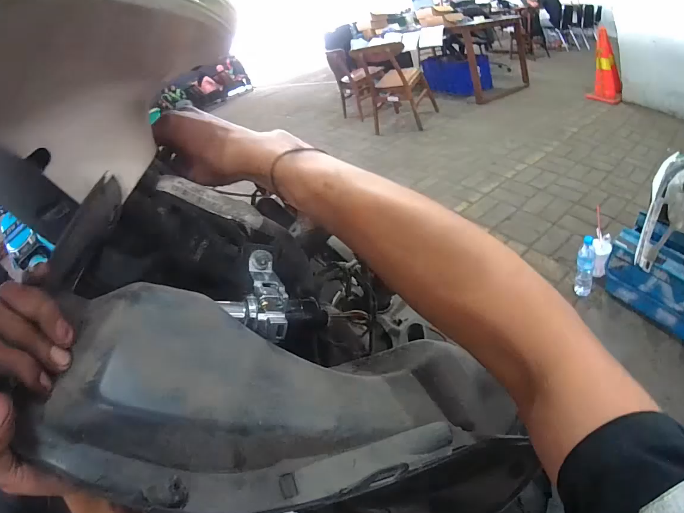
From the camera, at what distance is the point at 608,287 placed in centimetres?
103.0

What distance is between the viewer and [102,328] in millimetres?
164

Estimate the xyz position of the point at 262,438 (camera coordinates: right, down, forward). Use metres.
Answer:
(-0.042, 0.096, 0.176)

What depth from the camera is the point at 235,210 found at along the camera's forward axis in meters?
0.273

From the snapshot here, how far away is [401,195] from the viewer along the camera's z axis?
240 mm

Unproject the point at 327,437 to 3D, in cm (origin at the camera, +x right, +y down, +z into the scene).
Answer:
(-0.7, 10.3, 19.2)

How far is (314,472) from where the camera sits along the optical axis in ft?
0.589

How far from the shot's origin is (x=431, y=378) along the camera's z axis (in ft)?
0.838

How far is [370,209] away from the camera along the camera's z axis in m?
0.237

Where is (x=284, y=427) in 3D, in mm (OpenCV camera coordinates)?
(-30, 92, 181)

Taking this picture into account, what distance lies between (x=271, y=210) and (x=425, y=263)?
7.36 inches

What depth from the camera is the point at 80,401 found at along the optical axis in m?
0.138

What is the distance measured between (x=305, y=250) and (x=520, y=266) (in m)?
0.196

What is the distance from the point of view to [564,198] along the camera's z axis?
5.093 ft
